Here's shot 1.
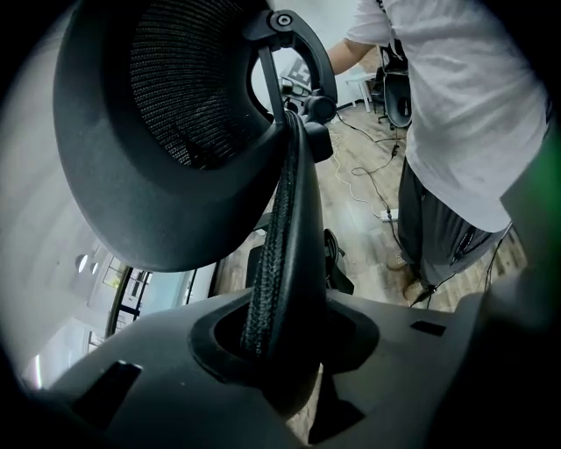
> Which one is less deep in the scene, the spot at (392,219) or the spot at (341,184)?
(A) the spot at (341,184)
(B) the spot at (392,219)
B
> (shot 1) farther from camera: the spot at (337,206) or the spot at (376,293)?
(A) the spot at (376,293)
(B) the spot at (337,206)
B
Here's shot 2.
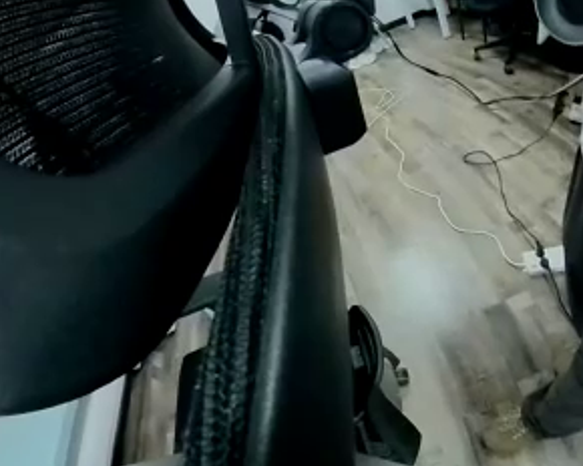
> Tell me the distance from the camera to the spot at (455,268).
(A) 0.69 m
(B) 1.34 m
B
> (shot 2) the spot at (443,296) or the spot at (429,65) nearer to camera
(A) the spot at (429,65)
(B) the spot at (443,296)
B
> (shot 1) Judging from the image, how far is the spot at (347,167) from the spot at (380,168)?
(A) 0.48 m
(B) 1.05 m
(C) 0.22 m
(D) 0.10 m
A
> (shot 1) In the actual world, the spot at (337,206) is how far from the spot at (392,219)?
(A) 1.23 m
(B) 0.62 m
B
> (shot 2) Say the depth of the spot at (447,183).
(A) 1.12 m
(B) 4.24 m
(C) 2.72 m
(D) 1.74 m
D
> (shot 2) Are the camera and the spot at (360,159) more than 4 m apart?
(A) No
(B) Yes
A
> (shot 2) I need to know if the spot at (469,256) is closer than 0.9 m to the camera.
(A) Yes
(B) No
B
